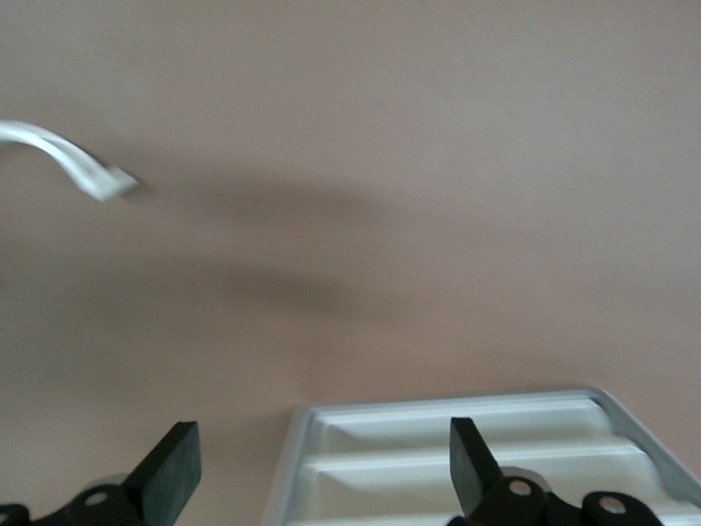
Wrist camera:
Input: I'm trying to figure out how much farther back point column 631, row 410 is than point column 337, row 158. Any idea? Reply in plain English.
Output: The front-to-back separation from point column 337, row 158 back to point column 631, row 410 is 5.6 cm.
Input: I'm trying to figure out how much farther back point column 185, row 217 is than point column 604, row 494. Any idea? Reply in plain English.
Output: The front-to-back separation from point column 604, row 494 back to point column 185, row 217 is 26.3 cm.
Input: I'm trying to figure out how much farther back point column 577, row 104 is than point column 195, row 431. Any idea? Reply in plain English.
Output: The front-to-back separation from point column 195, row 431 back to point column 577, row 104 is 18.5 cm.
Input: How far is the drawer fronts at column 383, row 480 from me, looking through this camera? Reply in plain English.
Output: From the viewpoint of this photo, the drawer fronts at column 383, row 480 is 32.5 cm away.
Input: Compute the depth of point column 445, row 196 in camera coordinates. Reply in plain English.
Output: Relative to the camera, point column 445, row 196 sits at a depth of 35.3 cm.
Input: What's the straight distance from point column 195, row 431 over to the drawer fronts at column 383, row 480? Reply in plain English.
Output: A straight line from point column 195, row 431 to the drawer fronts at column 383, row 480 would be 22.3 cm long.
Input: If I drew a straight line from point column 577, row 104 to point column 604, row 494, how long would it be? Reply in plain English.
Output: Going straight from point column 577, row 104 to point column 604, row 494 covers 31.6 cm.
